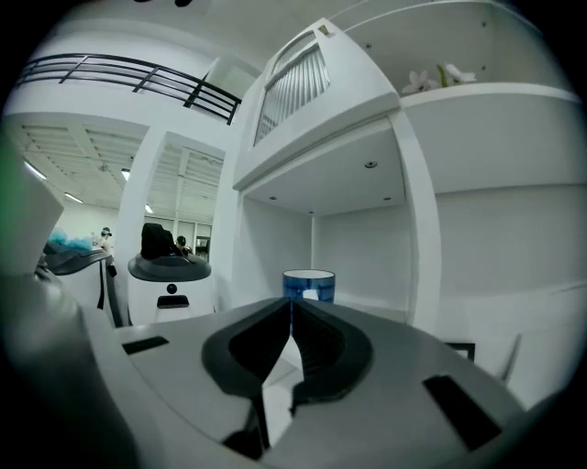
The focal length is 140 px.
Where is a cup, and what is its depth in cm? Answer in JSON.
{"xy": [309, 283], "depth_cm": 16.0}
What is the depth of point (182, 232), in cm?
430.7
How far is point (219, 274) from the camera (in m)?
1.075
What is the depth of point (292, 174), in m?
0.185
